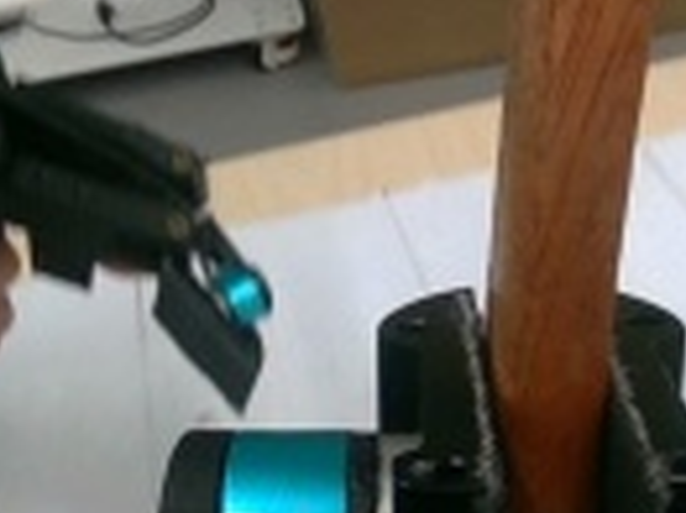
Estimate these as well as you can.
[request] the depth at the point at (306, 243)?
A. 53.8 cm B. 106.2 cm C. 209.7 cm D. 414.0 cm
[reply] A.
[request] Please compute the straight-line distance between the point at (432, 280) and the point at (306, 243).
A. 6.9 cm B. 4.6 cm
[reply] A.
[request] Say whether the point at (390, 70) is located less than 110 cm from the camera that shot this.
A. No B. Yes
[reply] A.
